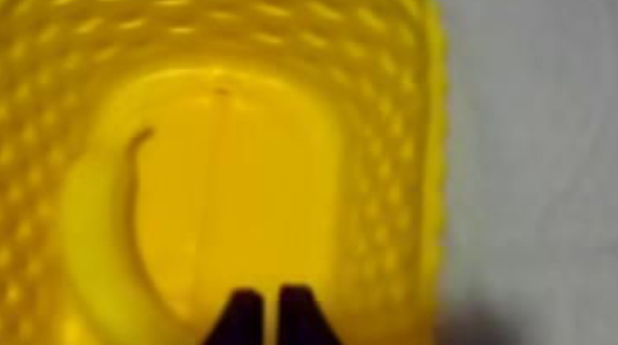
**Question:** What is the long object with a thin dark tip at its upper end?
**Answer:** A banana

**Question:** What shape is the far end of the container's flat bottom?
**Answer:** The far end of the flat bottom is rounded.

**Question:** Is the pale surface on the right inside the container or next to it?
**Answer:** Next to it

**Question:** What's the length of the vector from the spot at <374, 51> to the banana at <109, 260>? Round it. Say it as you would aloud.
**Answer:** fifteen centimetres

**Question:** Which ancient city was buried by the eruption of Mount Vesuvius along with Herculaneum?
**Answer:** Pompeii

